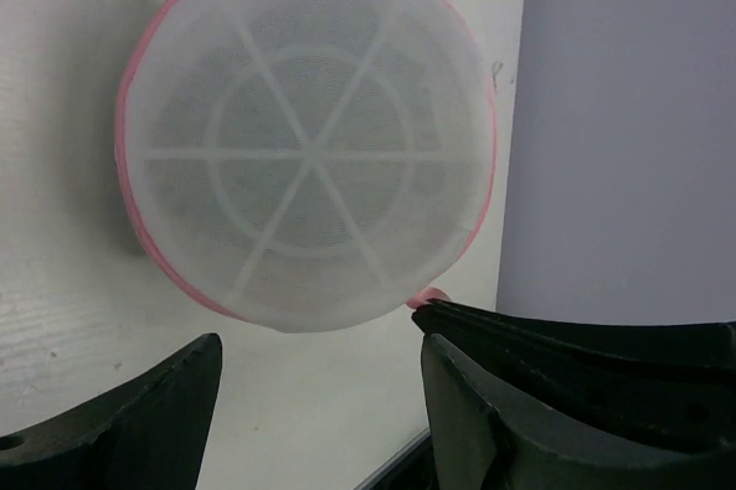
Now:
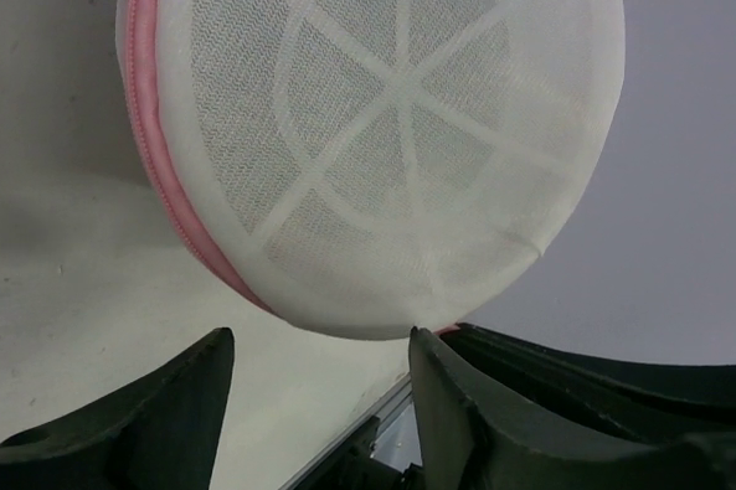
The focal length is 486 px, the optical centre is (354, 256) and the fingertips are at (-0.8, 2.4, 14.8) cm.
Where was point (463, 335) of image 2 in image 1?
[430, 310]
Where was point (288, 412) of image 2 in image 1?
[352, 412]
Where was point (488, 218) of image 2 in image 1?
[415, 217]
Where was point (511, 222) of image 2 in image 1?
[436, 213]
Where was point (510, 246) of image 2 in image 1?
[440, 231]
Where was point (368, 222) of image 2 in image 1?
[314, 250]
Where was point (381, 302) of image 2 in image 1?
[342, 303]
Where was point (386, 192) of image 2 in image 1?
[323, 229]
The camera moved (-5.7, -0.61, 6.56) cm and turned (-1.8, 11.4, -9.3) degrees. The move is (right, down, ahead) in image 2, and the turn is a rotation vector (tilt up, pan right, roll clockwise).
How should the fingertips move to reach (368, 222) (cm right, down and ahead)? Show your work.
Match in image 1: (314, 250)
Lens distortion: small
Corrected for the turn = (314, 250) rotated by (1.8, -11.4, 9.3) degrees = (217, 220)
Disparity in x = 217 − 368 = -151 px
Pixels from centre = 217 − 354 = -137 px
Depth = (focal length × move right − pixels from centre × move ahead) ÷ disparity = (486 × (-5.7) − (-137) × 6.56) ÷ (-151) = (-2770.2 − (-898.72)) ÷ (-151) = -1871.48 ÷ (-151) = 12.4 cm
Right of the camera = (x − centre x) × depth ÷ focal length = (368 − 354) × 12.4 ÷ 486 = 0.4 cm
Down from the camera = (y − centre y) × depth ÷ focal length = (222 − 256) × 12.4 ÷ 486 = -0.9 cm
From the fingertips = (right, down, depth) − fingertips = (0.4, -0.9, 12.4) − (-0.8, 2.4, 14.8) = (1.2, -3.3, -2.4) cm
Would closing now pinch that exact spot? no
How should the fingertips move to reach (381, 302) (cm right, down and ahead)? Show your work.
Match in image 1: (342, 303)
Lens distortion: small
Corrected for the turn = (342, 303) rotated by (1.8, -11.4, 9.3) degrees = (238, 278)
Disparity in x = 238 − 381 = -143 px
Pixels from centre = 238 − 354 = -116 px
Depth = (focal length × move right − pixels from centre × move ahead) ÷ disparity = (486 × (-5.7) − (-116) × 6.56) ÷ (-143) = (-2770.2 − (-760.96)) ÷ (-143) = -2009.24 ÷ (-143) = 14.1 cm
Right of the camera = (x − centre x) × depth ÷ focal length = (381 − 354) × 14.1 ÷ 486 = 0.8 cm
Down from the camera = (y − centre y) × depth ÷ focal length = (302 − 256) × 14.1 ÷ 486 = 1.3 cm
From the fingertips = (right, down, depth) − fingertips = (0.8, 1.3, 14.1) − (-0.8, 2.4, 14.8) = (1.6, -1.1, -0.7) cm
Would closing now pinch that exact spot? maybe
